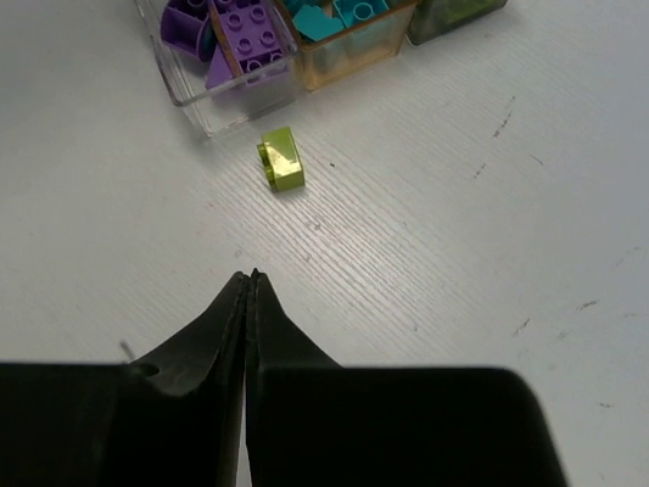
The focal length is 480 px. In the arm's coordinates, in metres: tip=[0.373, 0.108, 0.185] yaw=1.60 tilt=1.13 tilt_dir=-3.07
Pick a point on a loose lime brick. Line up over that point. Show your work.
Loose lime brick: pixel (281, 161)
Where the gripper would land: (283, 317)
Error right in the picture ≈ 0.002 m
Error up in the picture ≈ 0.096 m
Picture right, in the arm's axes = (cos(yaw), sin(yaw)) = (cos(1.60), sin(1.60)) = (-0.029, 1.000)
Picture up, in the arm's axes = (-sin(yaw), cos(yaw)) = (-1.000, -0.029)
Move = error right · picture right + error up · picture up = 0.002 · (-0.029, 1.000) + 0.096 · (-1.000, -0.029) = (-0.096, -0.001) m
New position = tip + move = (0.373, 0.108) + (-0.096, -0.001) = (0.277, 0.107) m
Distance to move = √((-0.096)² + (-0.001)²) = 0.096 m
Already lined up (within 0.02 m)? 0.096 ≥ 0.02, so no
